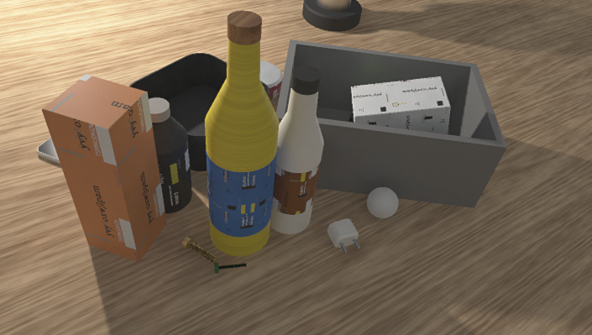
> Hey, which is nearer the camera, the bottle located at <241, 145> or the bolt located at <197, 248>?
The bottle.
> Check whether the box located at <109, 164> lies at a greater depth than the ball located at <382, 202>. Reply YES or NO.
NO.
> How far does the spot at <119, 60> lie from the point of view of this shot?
86.4 centimeters.
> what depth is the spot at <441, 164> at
63.1 centimeters.
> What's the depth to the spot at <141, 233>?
55.2 centimeters.
